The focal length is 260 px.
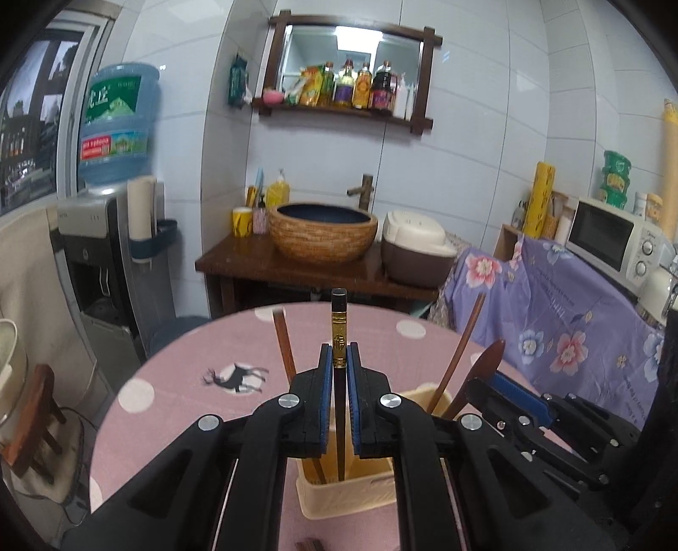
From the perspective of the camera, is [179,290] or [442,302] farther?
[179,290]

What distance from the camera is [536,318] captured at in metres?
0.794

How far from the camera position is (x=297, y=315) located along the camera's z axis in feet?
1.855

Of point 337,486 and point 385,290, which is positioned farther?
point 385,290

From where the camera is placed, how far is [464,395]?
141mm

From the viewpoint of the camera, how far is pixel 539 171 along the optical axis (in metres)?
0.820

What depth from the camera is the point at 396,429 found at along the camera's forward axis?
0.068 metres

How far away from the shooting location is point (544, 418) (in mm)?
98

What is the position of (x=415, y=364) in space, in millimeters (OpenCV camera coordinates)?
(145, 153, 469)

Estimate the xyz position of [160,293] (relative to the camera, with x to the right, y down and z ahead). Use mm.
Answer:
(-657, 35, 789)

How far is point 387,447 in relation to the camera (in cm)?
6.4

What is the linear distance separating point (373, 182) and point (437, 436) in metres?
1.127

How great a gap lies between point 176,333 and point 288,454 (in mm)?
931

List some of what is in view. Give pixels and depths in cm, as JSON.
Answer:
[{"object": "cream basket", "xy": [352, 500], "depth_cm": 17.2}, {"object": "pink dotted table", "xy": [178, 382], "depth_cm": 34.2}, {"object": "black chopstick", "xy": [339, 339], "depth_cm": 11.5}]

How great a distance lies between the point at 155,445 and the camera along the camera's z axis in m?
0.231

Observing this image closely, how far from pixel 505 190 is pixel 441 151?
15.75 inches

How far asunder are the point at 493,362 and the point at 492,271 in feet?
2.374

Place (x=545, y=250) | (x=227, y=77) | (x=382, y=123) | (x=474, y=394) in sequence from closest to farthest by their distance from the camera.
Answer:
(x=474, y=394) < (x=227, y=77) < (x=545, y=250) < (x=382, y=123)
